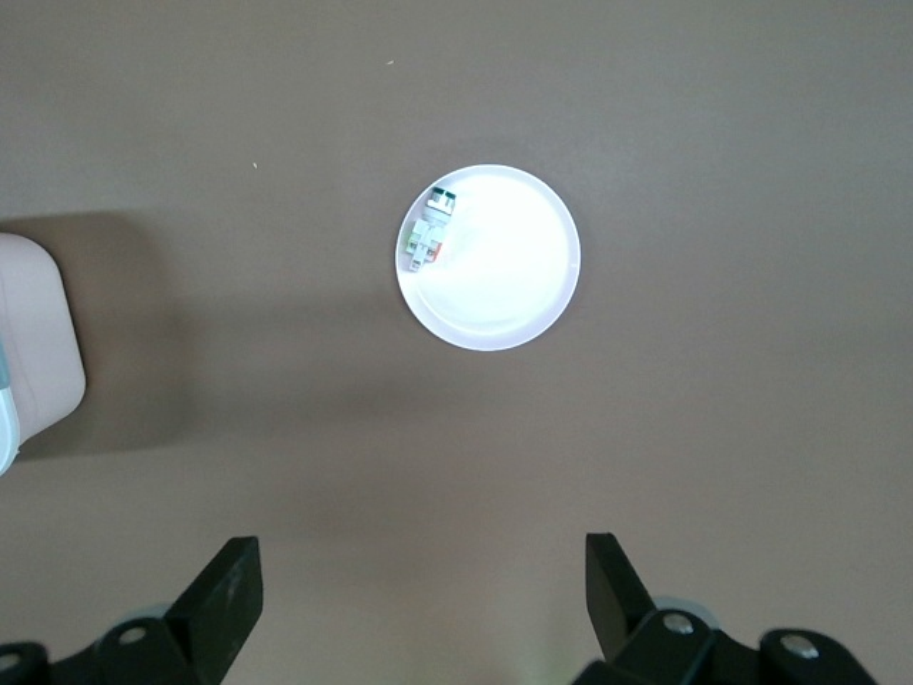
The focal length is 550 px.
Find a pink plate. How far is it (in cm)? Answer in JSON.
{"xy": [507, 270], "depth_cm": 56.8}
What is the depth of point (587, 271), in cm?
56.9
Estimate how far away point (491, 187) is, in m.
0.549
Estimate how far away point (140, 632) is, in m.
0.105
